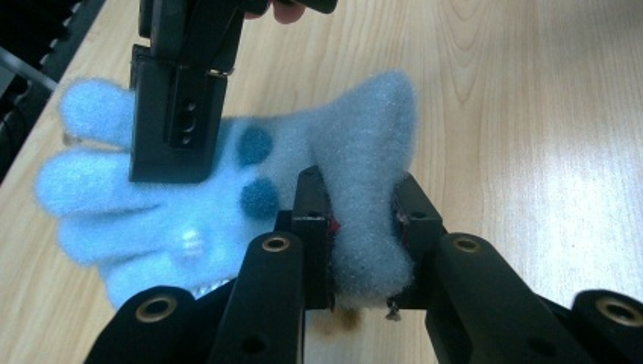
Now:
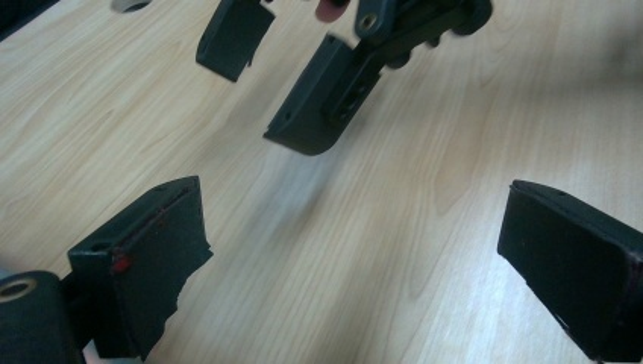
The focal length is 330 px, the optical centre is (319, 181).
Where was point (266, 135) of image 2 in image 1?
moved
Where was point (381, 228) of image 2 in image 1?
[393, 340]
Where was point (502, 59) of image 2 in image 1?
[477, 57]
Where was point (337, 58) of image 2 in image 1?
moved
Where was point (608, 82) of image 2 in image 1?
[623, 39]
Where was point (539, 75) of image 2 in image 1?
[528, 62]
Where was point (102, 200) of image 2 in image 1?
out of view
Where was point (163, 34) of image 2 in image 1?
hidden
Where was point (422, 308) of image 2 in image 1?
out of view
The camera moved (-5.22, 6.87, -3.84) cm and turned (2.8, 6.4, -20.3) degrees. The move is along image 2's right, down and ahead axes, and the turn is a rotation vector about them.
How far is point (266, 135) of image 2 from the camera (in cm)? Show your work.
In image 1: it moved, so can't triangulate
Depth by eye: about 10.6 cm
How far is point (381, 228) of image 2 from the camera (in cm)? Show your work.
In image 1: (393, 340)
Lens distortion: small
Corrected for the turn = (393, 340) rotated by (-2.8, -6.4, 20.3) degrees = (294, 368)
Disparity in y = 368 - 228 = 140 px
Pixels from centre = 368 - 181 = 187 px
Depth = (focal length * move down - pixels from centre * move ahead) / disparity = (330 * 6.87 - 187 * (-3.84)) / 140 = (2267.1 - (-718.08)) / 140 = 2985.18 / 140 = 21.3 cm
